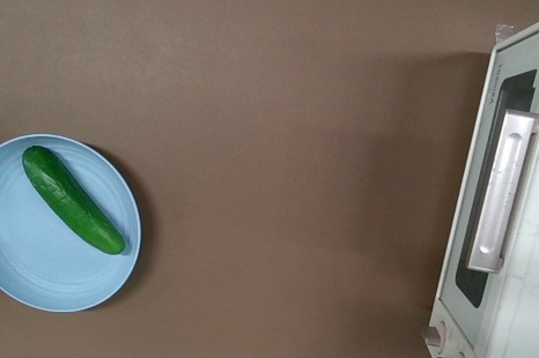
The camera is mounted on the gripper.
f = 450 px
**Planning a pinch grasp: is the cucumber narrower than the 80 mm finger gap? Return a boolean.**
true

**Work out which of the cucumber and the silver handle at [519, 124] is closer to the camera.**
That would be the silver handle.

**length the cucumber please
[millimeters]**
I'd say 162 mm.

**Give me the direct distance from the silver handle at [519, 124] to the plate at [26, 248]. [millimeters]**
roughly 599 mm

